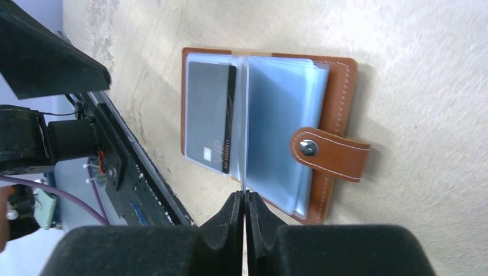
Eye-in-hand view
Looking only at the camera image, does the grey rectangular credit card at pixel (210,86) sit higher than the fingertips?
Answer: Yes.
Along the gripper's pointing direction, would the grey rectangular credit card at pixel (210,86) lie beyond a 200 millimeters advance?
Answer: no
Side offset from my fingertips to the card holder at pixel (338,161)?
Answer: From here, 1.8 inches right.
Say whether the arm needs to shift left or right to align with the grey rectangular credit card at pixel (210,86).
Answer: From what I can see, left.
